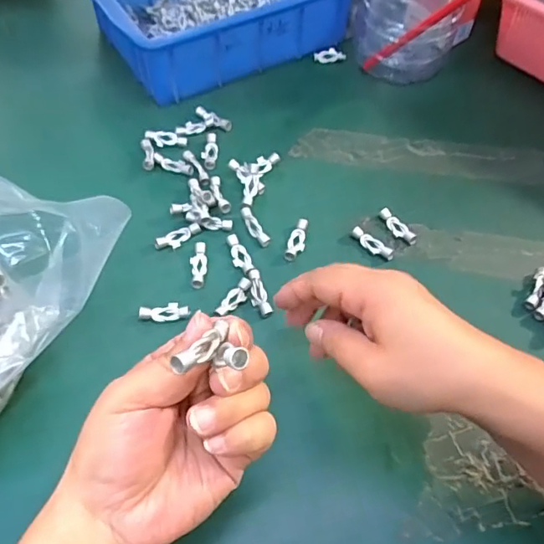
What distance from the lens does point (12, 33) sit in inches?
21.79

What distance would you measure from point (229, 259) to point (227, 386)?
18.2 centimetres

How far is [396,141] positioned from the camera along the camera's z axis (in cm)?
47.4

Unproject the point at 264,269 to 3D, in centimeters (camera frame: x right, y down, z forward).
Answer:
(-0.6, -0.2, 39.0)

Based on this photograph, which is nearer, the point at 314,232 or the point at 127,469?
the point at 127,469

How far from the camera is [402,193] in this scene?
0.436 meters

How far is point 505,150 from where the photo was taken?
478 millimetres

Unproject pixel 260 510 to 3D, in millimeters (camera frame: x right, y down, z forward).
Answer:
(-7, 140, 303)

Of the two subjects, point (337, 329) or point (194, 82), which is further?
point (194, 82)

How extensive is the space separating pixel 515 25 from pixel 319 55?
0.190 m

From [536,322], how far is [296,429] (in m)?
0.195

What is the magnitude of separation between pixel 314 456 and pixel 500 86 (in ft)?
1.388

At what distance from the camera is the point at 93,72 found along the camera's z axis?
515 millimetres

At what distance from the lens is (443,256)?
0.410m

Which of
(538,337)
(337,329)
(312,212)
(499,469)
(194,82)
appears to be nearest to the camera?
(337,329)

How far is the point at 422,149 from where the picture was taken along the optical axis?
1.542 feet

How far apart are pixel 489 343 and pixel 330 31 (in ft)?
1.300

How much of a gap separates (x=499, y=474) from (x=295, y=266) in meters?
0.194

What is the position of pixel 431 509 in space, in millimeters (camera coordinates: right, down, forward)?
(94, 140, 303)

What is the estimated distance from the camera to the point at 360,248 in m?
0.409

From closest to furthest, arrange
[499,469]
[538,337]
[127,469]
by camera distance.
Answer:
1. [127,469]
2. [499,469]
3. [538,337]

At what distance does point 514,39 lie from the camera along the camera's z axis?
509 millimetres

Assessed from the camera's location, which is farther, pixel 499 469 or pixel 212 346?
pixel 499 469
